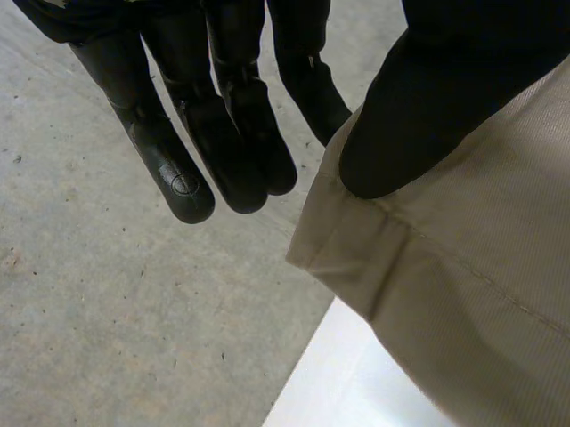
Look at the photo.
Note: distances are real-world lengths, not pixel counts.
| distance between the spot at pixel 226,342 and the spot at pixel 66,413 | 8.5 in |
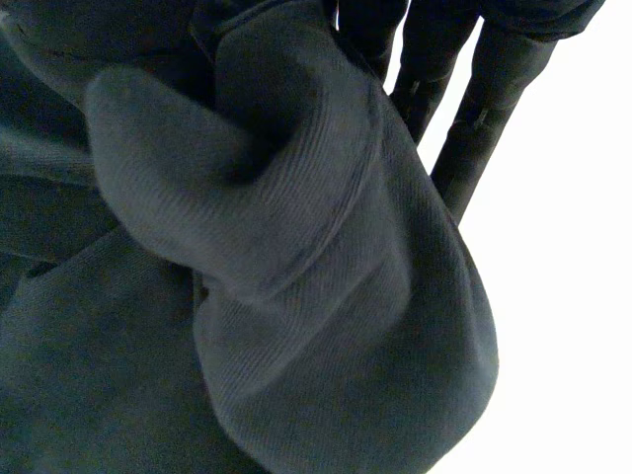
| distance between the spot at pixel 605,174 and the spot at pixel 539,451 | 16.2 in |
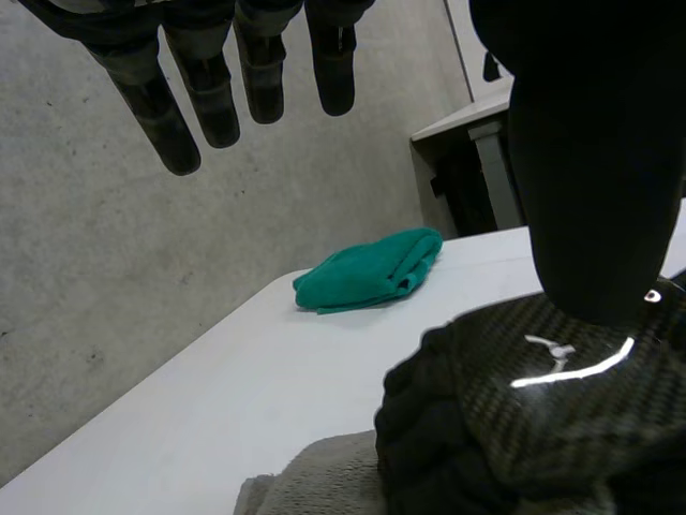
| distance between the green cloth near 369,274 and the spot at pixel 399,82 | 54.6 in |
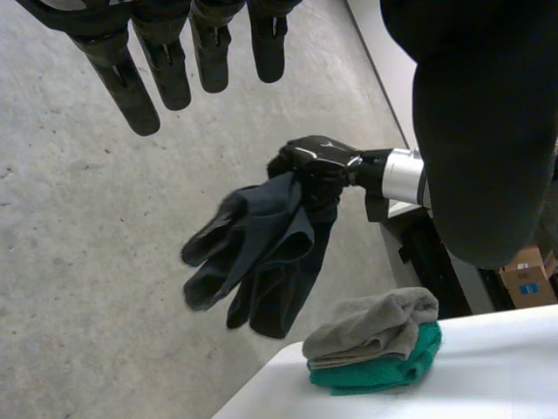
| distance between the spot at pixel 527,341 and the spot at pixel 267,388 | 19.0 in |
